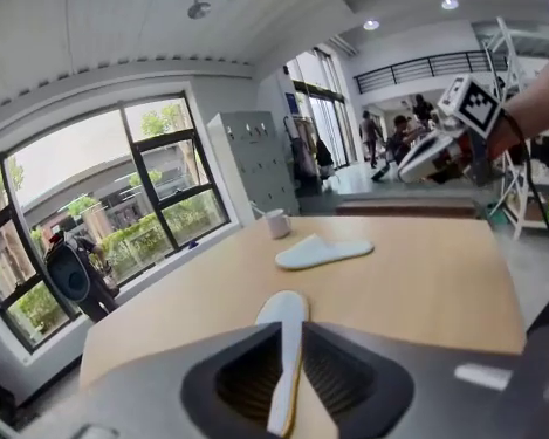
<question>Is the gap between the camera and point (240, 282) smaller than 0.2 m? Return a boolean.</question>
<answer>False</answer>
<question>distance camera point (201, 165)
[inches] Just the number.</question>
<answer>97.3</answer>
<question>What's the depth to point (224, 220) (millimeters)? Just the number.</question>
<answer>2740</answer>
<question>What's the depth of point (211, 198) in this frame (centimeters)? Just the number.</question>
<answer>261.6</answer>
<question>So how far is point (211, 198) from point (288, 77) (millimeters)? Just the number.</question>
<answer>2949</answer>
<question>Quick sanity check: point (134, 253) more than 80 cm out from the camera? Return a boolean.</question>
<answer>True</answer>
